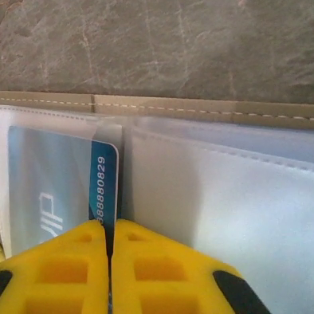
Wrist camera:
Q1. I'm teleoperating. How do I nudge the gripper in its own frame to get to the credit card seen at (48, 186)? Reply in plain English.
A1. 0.9 inches to the left, 0.1 inches up and 0.8 inches forward, relative to the hand.

